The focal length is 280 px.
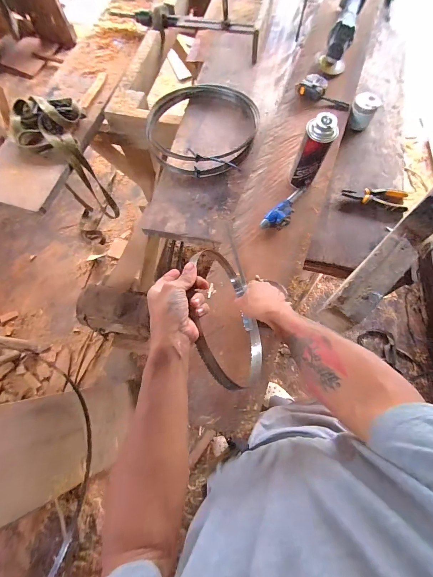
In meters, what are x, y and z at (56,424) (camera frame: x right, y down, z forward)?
(-0.526, 0.447, 0.910)

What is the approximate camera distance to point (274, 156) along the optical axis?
76.7 centimetres

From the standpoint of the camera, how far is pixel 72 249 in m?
1.711

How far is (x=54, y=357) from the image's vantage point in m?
1.470

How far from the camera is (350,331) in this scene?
148.8 cm

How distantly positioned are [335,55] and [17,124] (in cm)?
112.8

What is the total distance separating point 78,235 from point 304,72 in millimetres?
1438

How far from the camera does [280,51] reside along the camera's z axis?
101.9cm

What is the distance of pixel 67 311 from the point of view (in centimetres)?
160.8

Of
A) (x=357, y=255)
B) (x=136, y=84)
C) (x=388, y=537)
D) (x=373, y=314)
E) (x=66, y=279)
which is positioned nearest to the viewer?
(x=388, y=537)

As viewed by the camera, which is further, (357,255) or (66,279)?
(66,279)

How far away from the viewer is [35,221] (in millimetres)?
1761

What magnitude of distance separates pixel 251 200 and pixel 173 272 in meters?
0.356

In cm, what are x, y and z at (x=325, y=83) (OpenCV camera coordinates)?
(32.1, -60.3, 81.5)

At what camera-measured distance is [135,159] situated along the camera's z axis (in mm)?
1298

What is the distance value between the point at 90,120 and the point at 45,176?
0.946 feet

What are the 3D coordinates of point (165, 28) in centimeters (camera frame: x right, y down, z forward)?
(-22.5, -114.4, 121.9)

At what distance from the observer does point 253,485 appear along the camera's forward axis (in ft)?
1.141

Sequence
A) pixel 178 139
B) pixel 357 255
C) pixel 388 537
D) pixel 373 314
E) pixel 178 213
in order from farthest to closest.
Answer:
1. pixel 373 314
2. pixel 178 139
3. pixel 178 213
4. pixel 357 255
5. pixel 388 537

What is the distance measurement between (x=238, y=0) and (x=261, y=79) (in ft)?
1.510

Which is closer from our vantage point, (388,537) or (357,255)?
(388,537)

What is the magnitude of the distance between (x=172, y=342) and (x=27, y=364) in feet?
4.852

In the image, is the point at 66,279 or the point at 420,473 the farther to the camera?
the point at 66,279
